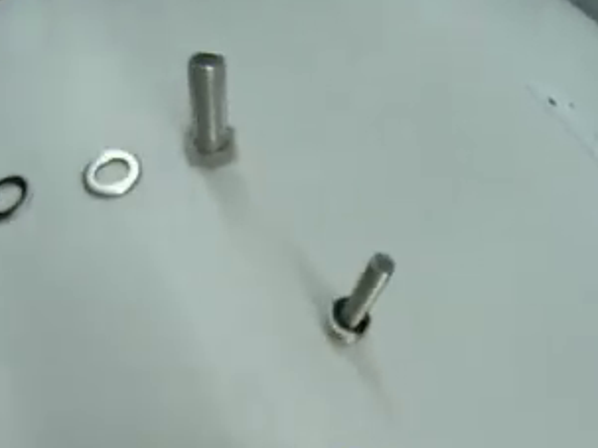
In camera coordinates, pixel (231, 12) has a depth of 36.2 centimetres.
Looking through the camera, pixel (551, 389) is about 18.7 centimetres away.
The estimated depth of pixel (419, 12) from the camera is 42.7 centimetres.
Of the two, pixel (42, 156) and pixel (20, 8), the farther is pixel (20, 8).
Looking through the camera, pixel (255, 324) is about 18.7 centimetres away.
